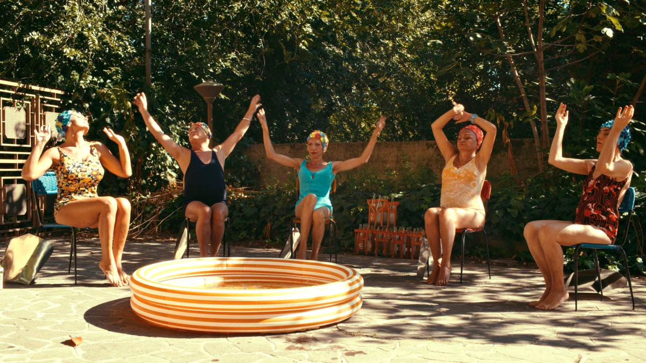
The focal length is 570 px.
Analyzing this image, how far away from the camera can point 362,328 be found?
373 centimetres

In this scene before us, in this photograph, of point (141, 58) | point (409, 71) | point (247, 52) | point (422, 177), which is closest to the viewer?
point (422, 177)

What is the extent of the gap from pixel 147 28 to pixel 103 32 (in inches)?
39.4

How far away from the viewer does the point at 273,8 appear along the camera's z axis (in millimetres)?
12414

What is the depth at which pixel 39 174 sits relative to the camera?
492 centimetres

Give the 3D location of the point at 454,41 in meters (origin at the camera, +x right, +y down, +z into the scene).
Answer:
(2.69, -2.88, 11.80)

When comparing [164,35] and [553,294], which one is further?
[164,35]

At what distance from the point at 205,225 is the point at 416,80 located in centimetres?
1290

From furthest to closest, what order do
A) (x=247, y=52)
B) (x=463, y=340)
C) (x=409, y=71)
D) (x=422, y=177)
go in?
(x=409, y=71)
(x=247, y=52)
(x=422, y=177)
(x=463, y=340)

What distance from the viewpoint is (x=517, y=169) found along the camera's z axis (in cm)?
952

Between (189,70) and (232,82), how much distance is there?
3133mm

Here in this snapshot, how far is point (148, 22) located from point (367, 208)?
20.2 feet

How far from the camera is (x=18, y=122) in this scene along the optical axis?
28.5 feet

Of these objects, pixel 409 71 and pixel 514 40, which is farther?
pixel 409 71

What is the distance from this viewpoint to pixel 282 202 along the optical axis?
877cm

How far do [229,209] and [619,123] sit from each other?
636 centimetres

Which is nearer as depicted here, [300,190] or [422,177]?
[300,190]

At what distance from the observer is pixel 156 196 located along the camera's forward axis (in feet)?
32.3

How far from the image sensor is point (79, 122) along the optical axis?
5.14 meters

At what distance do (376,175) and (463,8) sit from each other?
3047mm

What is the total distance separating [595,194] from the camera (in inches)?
177

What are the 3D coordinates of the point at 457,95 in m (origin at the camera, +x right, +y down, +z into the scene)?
(3.31, -2.11, 14.09)

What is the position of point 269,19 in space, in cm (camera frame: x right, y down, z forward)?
(-116, -355, 1258)
